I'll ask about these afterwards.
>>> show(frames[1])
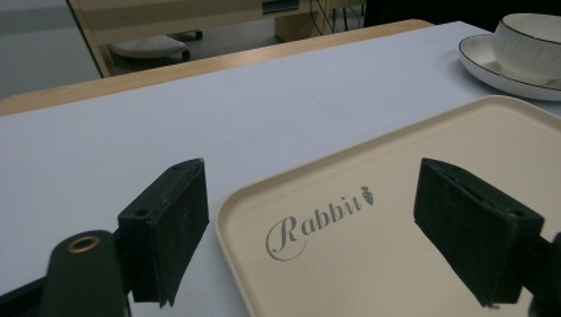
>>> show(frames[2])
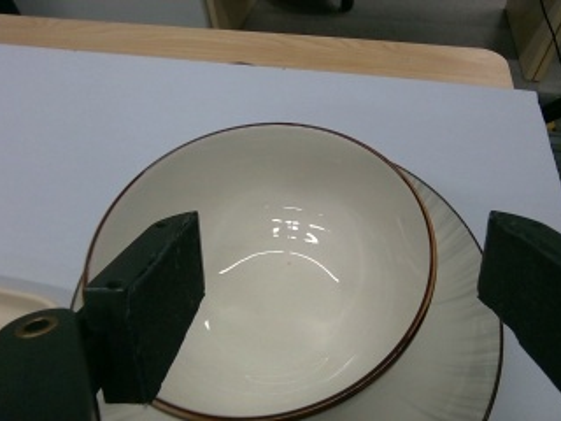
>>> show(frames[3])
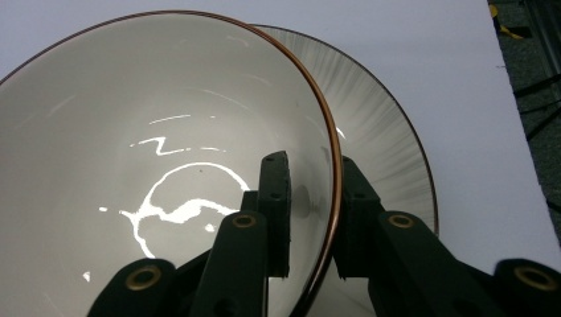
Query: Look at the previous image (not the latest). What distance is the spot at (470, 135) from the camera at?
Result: 247 millimeters
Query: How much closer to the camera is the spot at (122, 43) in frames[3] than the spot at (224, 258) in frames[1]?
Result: 86 millimeters
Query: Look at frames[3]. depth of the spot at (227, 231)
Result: 61 millimeters
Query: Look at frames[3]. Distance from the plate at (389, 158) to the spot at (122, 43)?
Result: 117 millimeters
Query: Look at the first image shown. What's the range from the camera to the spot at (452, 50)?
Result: 470 millimeters
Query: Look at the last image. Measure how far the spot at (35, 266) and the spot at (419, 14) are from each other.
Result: 228 millimeters
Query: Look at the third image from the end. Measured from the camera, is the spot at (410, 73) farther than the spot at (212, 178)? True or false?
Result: true
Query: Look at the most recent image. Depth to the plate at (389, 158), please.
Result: 121 millimeters
